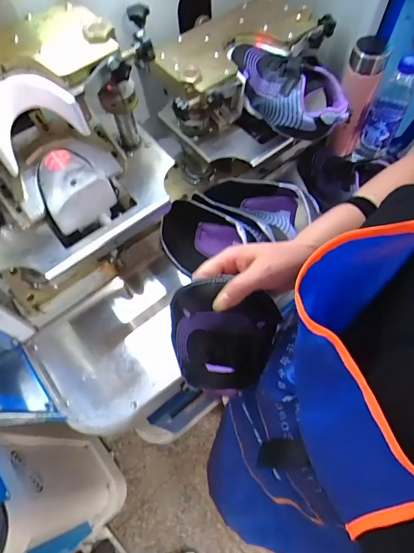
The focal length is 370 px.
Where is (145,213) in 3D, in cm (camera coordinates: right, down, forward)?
(-9.2, -9.5, 55.1)

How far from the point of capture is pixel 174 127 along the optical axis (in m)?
0.724

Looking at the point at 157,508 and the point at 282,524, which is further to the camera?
the point at 157,508

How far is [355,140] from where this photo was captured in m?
0.764

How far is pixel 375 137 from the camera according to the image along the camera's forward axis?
71.0cm

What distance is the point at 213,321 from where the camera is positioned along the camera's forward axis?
405 mm

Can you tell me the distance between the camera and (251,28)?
0.673 m

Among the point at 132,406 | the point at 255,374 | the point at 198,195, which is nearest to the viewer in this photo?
the point at 255,374

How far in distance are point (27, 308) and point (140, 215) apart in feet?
1.007

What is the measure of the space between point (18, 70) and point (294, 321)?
0.465 meters

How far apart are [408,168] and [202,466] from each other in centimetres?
121.6

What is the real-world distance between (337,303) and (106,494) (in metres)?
1.099

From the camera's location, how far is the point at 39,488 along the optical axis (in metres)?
0.728

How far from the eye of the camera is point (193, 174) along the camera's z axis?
0.772 m

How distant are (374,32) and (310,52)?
106mm

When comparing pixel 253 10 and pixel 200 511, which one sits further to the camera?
pixel 200 511

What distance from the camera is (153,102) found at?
78.4cm

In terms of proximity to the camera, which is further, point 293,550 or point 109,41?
point 293,550

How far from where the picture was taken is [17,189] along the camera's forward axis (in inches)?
21.98

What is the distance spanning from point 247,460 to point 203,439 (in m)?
0.793

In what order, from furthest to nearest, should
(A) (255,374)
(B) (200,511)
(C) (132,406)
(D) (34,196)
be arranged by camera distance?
1. (B) (200,511)
2. (C) (132,406)
3. (D) (34,196)
4. (A) (255,374)

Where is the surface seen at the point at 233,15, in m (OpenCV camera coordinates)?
(0.049, -0.479, 0.672)

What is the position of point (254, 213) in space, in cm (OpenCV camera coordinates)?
(8.0, -10.6, 61.9)
